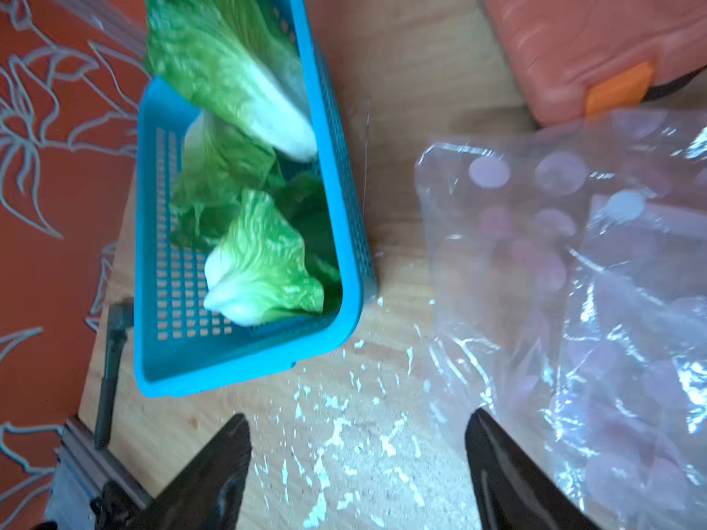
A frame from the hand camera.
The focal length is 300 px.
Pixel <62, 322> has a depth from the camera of 59.8 cm.
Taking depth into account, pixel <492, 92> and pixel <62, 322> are 80.8 cm apart.
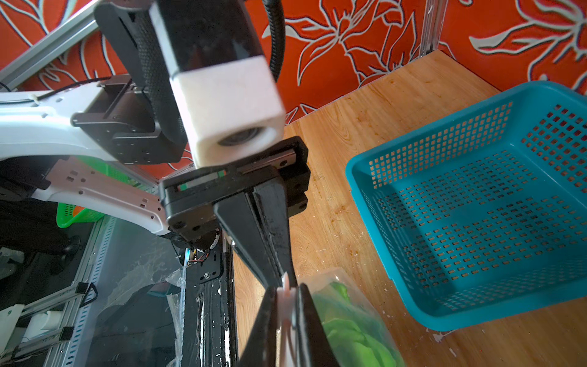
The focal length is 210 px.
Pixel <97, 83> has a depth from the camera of 20.3 cm.
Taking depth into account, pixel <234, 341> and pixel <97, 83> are 45.8 cm apart.
